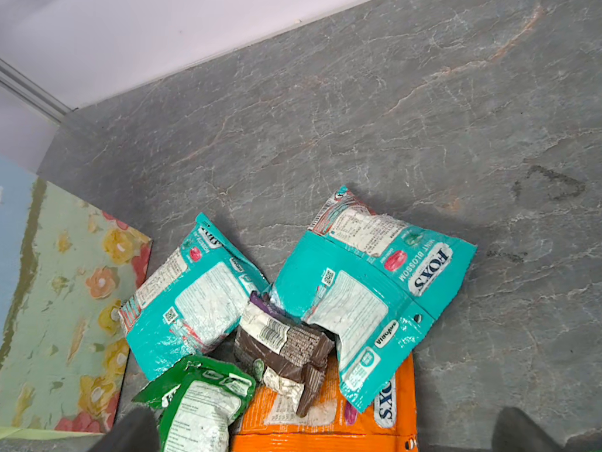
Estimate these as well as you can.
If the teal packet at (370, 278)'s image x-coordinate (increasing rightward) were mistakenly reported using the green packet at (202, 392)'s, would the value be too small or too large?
too small

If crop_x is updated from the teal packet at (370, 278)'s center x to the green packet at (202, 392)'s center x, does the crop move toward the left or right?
left

